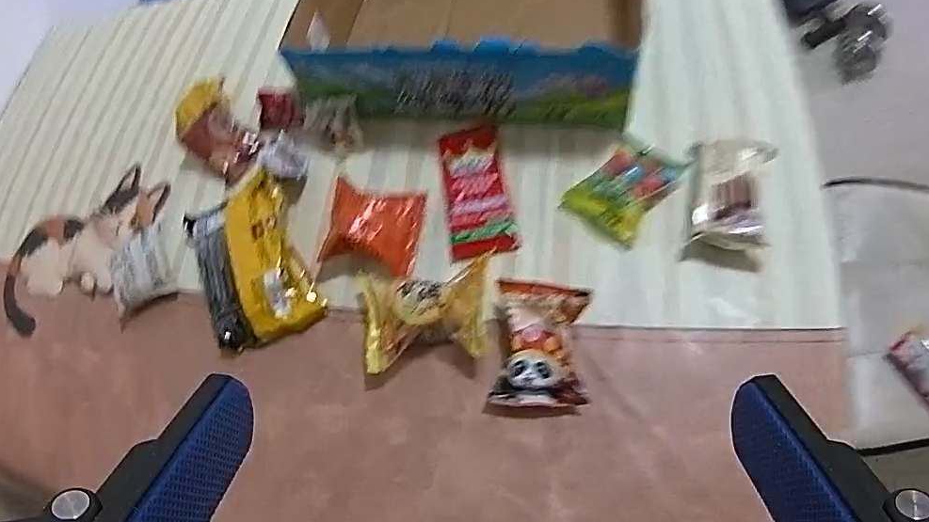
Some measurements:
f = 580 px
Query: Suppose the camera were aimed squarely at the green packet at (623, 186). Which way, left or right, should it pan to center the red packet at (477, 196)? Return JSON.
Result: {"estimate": "left"}
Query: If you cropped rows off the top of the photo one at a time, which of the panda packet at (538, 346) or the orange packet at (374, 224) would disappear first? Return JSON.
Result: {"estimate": "the orange packet"}
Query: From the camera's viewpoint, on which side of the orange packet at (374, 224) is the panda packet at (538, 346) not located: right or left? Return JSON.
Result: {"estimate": "left"}
